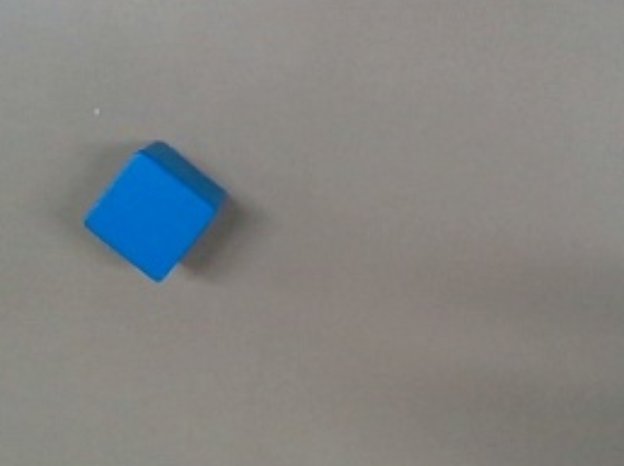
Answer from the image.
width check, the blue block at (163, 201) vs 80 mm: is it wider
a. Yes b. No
b. No
